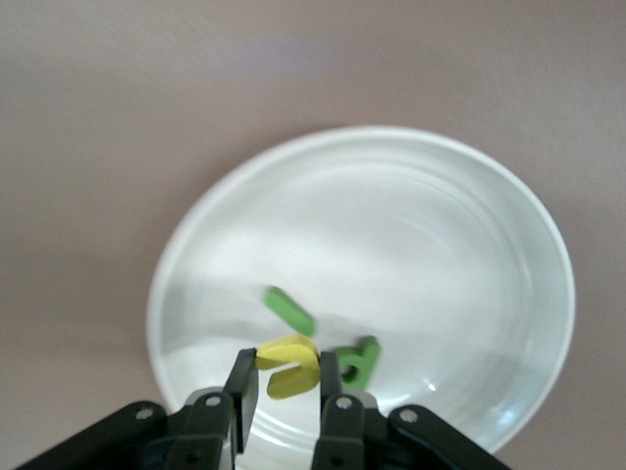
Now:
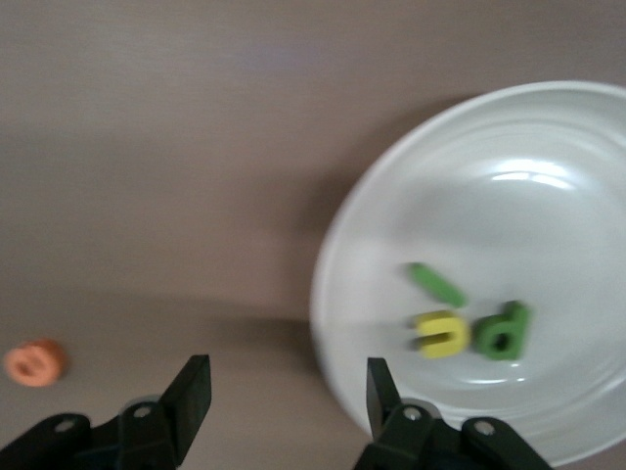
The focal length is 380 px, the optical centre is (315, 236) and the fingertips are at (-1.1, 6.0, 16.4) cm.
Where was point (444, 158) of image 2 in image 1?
[309, 185]
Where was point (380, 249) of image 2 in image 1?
[234, 268]
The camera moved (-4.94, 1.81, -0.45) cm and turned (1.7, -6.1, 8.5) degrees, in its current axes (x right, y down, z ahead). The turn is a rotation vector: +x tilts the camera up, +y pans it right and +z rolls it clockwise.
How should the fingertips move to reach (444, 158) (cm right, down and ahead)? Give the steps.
Match in image 1: (309, 185)
Lens distortion: small
Corrected for the turn = (309, 185) rotated by (-1.7, 6.1, -8.5) degrees = (343, 195)
Parallax in x = 343 − 444 = -101 px
Pixels from centre = 343 − 315 = 28 px
Depth = (focal length × move right − pixels from centre × move ahead) ÷ parallax = (380 × (-4.94) − 28 × (-0.45)) ÷ (-101) = (-1877.2 − (-12.6)) ÷ (-101) = -1864.6 ÷ (-101) = 18.5 cm
Right of the camera = (x − centre x) × depth ÷ focal length = (444 − 315) × 18.5 ÷ 380 = 6.3 cm
Down from the camera = (y − centre y) × depth ÷ focal length = (158 − 236) × 18.5 ÷ 380 = -3.8 cm
Offset = (right, down, depth) − fingertips = (6.3, -3.8, 18.5) − (-1.1, 6.0, 16.4) = (7.4, -9.8, 2.1) cm
Between the fingers? no
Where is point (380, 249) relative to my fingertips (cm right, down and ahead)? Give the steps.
Match in image 1: (234, 268)
Lens distortion: small
Corrected for the turn = (234, 268) rotated by (-1.7, 6.1, -8.5) degrees = (282, 287)
Parallax in x = 282 − 380 = -98 px
Pixels from centre = 282 − 315 = -33 px
Depth = (focal length × move right − pixels from centre × move ahead) ÷ parallax = (380 × (-4.94) − (-33) × (-0.45)) ÷ (-98) = (-1877.2 − 14.85) ÷ (-98) = -1892.05 ÷ (-98) = 19.3 cm
Right of the camera = (x − centre x) × depth ÷ focal length = (380 − 315) × 19.3 ÷ 380 = 3.3 cm
Down from the camera = (y − centre y) × depth ÷ focal length = (249 − 236) × 19.3 ÷ 380 = 0.7 cm
Offset = (right, down, depth) − fingertips = (3.3, 0.7, 19.3) − (-1.1, 6.0, 16.4) = (4.4, -5.3, 2.9) cm
Between the fingers? no
